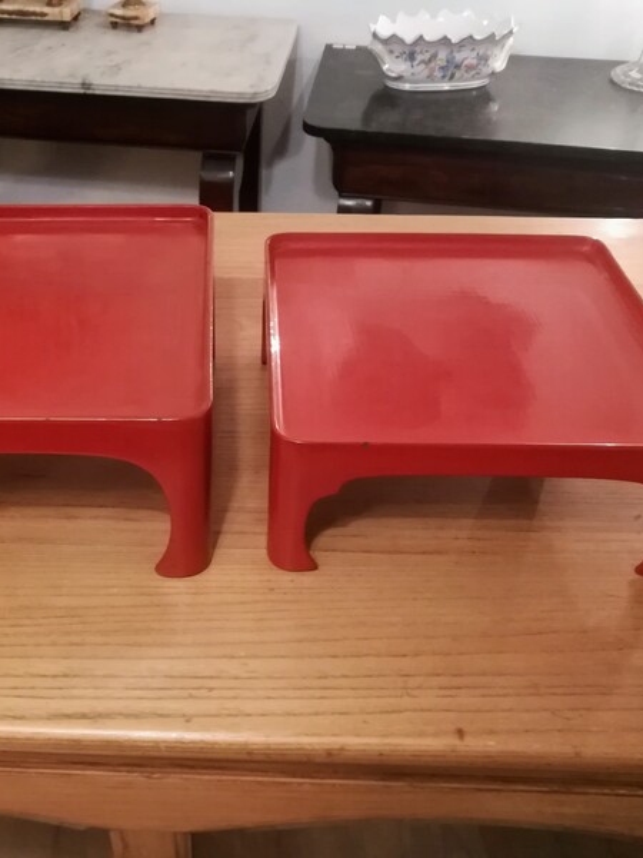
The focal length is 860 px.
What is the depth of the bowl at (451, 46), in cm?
166.5
